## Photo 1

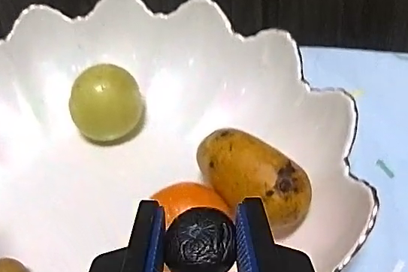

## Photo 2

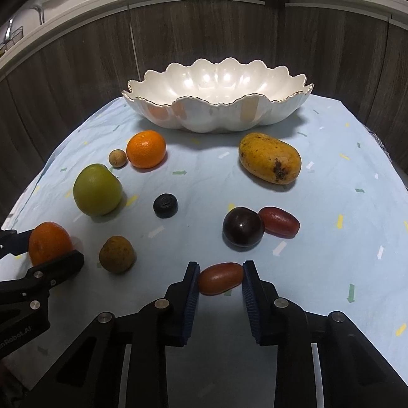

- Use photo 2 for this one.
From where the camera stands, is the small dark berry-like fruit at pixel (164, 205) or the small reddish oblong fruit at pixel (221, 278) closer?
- the small reddish oblong fruit
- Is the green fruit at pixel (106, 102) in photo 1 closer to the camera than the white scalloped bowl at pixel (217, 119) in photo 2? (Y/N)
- N
